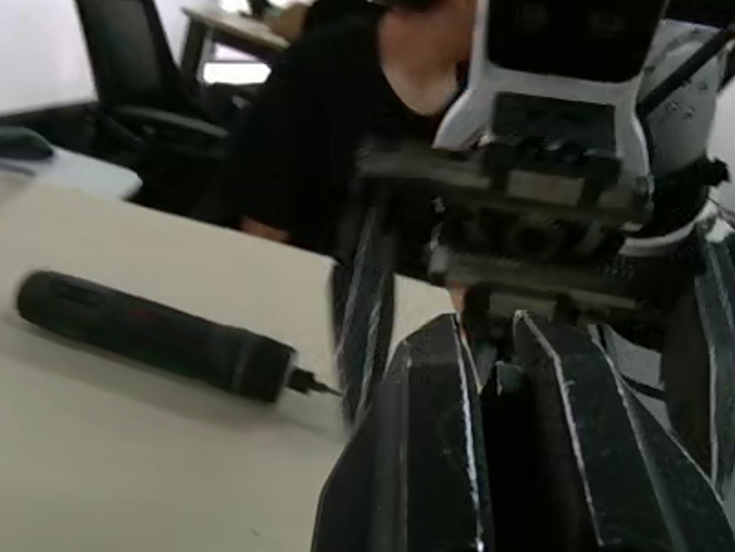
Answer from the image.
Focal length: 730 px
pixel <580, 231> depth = 17.3 cm
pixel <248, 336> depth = 46.5 cm
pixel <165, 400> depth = 44.9 cm
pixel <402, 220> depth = 18.1 cm
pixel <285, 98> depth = 97.2 cm
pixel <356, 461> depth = 6.5 cm
